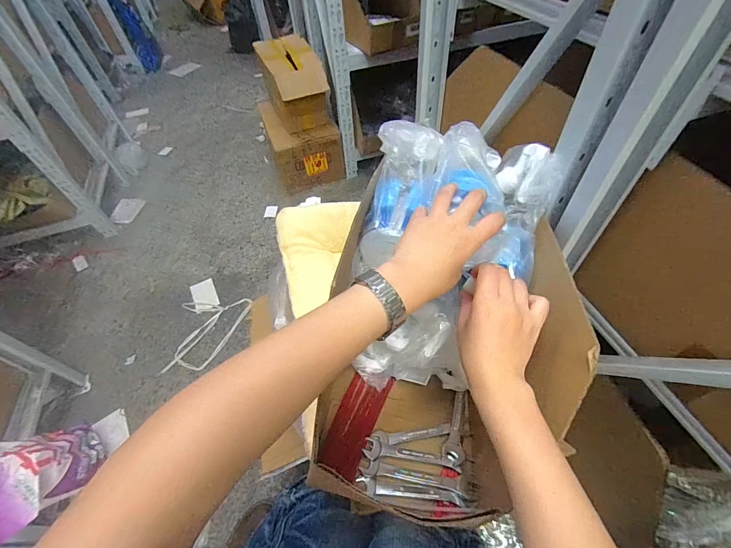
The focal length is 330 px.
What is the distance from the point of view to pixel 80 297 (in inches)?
44.73

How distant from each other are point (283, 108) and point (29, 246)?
1.08 m

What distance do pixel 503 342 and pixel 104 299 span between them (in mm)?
1316

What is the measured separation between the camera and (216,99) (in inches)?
83.77

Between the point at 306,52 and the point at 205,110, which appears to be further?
the point at 205,110

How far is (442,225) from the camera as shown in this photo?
0.32m

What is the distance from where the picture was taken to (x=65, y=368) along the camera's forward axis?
3.028 feet

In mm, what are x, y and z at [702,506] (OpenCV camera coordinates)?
(515, 357, 511)

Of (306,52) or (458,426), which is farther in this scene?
(306,52)

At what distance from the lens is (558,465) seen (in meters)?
0.26

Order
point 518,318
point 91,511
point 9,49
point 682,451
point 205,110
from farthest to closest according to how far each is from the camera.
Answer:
point 205,110, point 9,49, point 682,451, point 518,318, point 91,511

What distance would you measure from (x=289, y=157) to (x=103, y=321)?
0.87 metres

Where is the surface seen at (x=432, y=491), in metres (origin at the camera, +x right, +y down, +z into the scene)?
(0.078, 0.252, 0.387)

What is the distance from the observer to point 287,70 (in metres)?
1.22

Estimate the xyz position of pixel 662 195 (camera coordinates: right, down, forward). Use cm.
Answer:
(31.0, -8.2, 34.8)

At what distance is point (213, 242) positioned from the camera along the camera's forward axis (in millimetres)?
1296

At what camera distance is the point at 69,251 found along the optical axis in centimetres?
130.3

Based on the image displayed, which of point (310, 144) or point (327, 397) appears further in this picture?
point (310, 144)

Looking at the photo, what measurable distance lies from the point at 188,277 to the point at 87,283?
1.124ft

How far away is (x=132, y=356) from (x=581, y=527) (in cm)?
116.3

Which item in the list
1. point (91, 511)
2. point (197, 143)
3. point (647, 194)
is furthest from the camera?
point (197, 143)

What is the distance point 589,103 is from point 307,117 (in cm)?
112.1

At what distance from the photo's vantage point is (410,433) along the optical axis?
42.9cm
